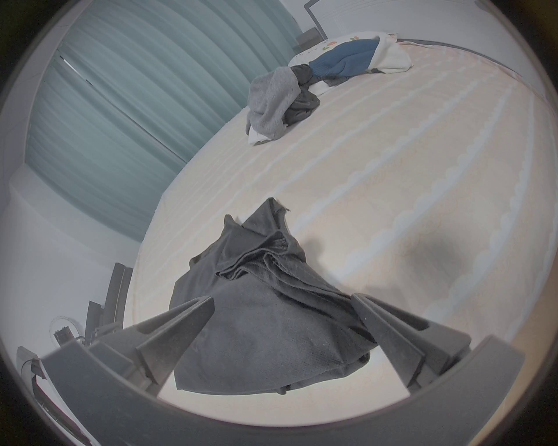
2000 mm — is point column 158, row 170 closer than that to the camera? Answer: yes
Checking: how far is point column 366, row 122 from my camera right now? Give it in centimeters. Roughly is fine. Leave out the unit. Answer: 19
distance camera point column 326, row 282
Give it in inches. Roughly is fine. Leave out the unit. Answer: 5
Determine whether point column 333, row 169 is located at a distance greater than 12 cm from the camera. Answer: yes
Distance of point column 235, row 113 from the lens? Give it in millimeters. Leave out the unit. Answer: 1183
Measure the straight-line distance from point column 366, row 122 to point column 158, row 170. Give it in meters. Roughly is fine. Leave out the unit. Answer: 1.86
